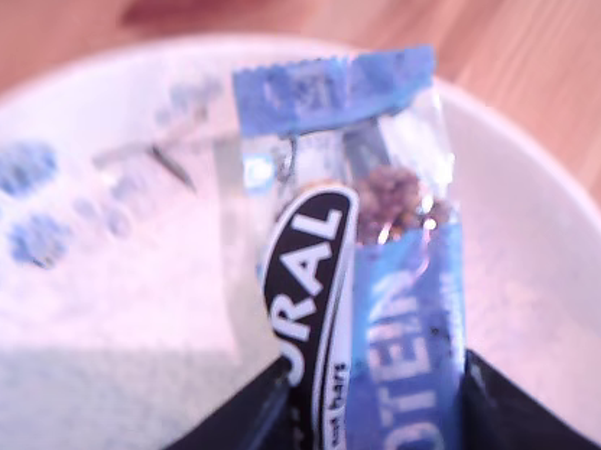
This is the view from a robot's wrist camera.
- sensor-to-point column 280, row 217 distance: 12.0 cm.
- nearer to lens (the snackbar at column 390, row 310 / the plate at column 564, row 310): The snackbar.
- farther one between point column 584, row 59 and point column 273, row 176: Point column 584, row 59.
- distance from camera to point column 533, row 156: 15.2 cm.
